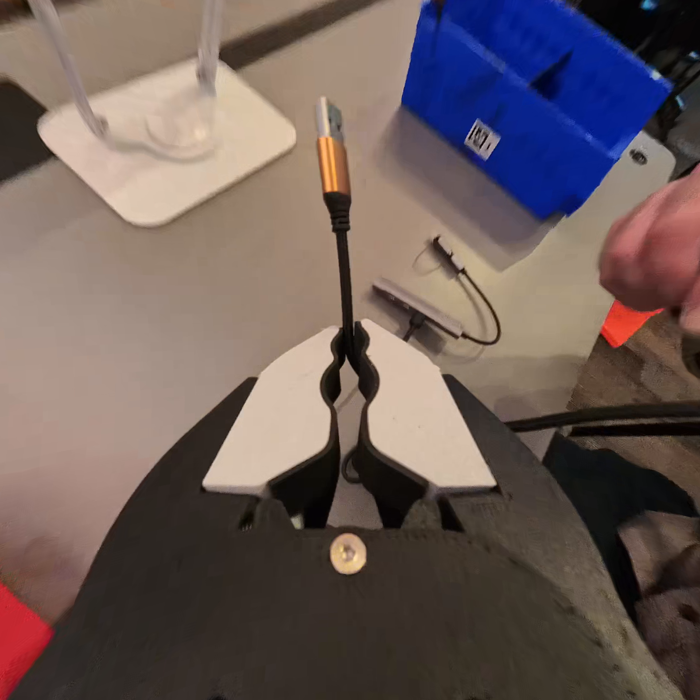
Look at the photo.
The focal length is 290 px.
Q1. Report the depth value at point column 138, row 503. Measure in m. Number only.
A1. 0.060

Q2. Let me know the depth of point column 432, row 331. Measure in m. Number only.
A2. 0.322

Q3. The table at column 151, row 303 is how far from the camera? Measure in m. Number only.
A3. 0.271

Q4. Am I right that the blue bin at column 522, row 113 is closer to the camera than point column 125, row 693, or not? Reply YES or NO.
A4. NO

